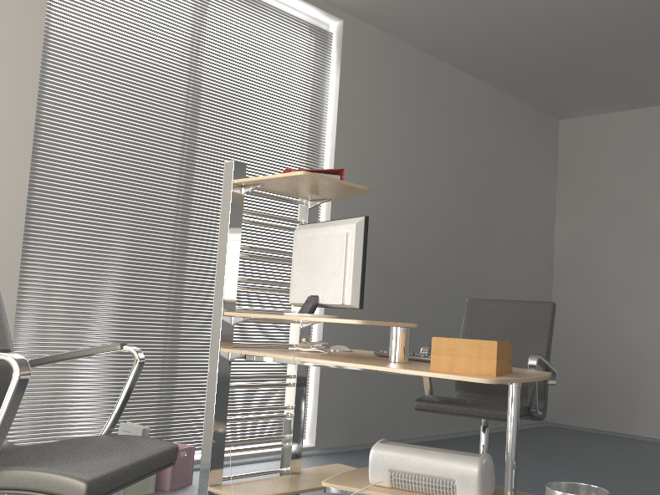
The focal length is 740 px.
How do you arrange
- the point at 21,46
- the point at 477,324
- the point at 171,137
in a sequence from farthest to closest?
1. the point at 171,137
2. the point at 477,324
3. the point at 21,46

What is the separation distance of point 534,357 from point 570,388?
152 inches

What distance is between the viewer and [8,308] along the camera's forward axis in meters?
3.49

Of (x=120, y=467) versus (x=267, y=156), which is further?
(x=267, y=156)

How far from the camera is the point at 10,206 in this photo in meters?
3.51

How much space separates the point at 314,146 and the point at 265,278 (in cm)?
98

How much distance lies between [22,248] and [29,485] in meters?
2.31

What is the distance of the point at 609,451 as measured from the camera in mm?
5586

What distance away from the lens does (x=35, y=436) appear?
143 inches

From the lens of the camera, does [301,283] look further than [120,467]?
Yes

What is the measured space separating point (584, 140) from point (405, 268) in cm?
272

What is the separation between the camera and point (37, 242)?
3661 millimetres

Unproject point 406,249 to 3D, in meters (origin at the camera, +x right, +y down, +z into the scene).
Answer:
(0.57, 0.02, 5.54)

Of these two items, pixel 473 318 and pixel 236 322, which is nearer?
pixel 236 322

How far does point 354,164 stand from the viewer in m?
5.16

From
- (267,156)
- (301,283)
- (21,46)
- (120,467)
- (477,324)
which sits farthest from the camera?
(267,156)

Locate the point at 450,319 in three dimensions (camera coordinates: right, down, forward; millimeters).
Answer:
(970, 582, 5924)

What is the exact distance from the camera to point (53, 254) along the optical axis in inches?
146

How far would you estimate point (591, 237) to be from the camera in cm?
690

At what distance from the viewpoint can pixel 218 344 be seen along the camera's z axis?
327 centimetres

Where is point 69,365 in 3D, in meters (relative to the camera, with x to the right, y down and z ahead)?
(-1.29, 0.59, 3.76)

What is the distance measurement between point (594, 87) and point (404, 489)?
4.66 m

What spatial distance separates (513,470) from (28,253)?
2.46 metres
